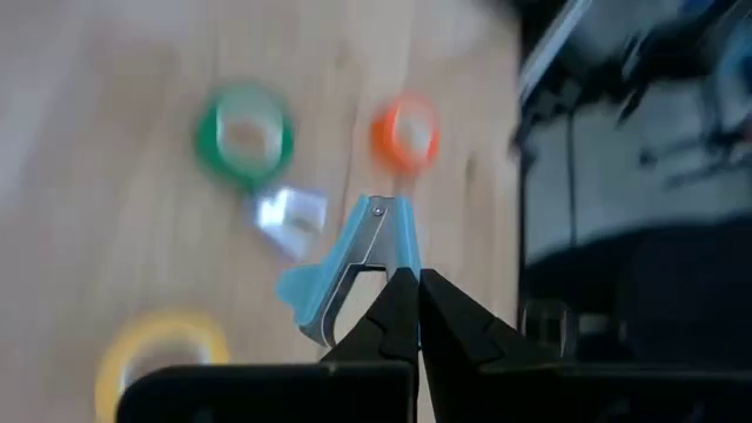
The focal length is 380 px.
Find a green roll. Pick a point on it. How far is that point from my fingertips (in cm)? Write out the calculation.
Where the fingertips would meet: at (414, 281), depth ≈ 11.0 cm
Green roll: at (243, 134), depth ≈ 24.7 cm
Ahead = object depth − fingertip depth = 24.7 − 11.0 = 13.7 cm
Right of the fingertips ≈ -9.8 cm
Down from the fingertips ≈ -7.2 cm
Distance = √(ahead² + right² + down²) = √(13.7² + (-9.8)² + (-7.2)²) = 18.3 cm
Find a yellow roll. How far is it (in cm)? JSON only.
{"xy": [162, 328], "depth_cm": 19.5}
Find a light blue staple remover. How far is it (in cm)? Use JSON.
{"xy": [377, 242], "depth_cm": 13.0}
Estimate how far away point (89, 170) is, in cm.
20.9
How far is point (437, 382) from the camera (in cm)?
8.3
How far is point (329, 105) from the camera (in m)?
0.31
